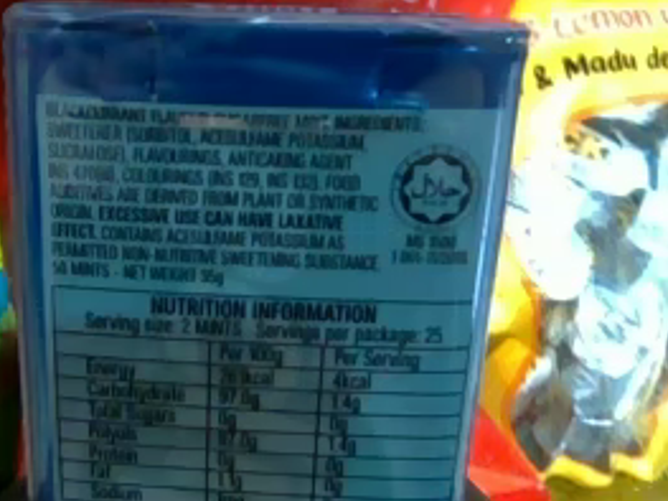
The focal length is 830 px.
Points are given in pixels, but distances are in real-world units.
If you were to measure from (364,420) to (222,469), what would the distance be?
12 mm

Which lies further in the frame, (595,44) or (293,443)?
(595,44)

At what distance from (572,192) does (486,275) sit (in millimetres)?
105

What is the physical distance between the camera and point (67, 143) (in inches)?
2.31

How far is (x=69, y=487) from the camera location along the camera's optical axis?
0.07m

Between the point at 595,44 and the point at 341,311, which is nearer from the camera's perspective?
the point at 341,311

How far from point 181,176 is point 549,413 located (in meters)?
0.13

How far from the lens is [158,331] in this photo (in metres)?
0.06

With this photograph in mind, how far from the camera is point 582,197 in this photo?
0.533ft

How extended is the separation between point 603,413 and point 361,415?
4.80 inches

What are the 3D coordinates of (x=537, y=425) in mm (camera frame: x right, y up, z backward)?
(40, -35, -171)

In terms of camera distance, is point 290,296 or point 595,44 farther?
point 595,44

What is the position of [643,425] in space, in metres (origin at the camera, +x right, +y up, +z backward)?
(0.063, -0.036, -0.179)

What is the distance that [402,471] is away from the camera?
69 mm

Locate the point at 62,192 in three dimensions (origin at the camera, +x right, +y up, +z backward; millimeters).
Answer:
(-20, 4, -60)

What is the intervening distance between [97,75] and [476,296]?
0.03m

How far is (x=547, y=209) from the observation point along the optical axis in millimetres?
164

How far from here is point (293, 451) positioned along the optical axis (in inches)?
2.65

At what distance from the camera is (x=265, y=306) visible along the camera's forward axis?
0.06m

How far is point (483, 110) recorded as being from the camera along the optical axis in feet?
0.20
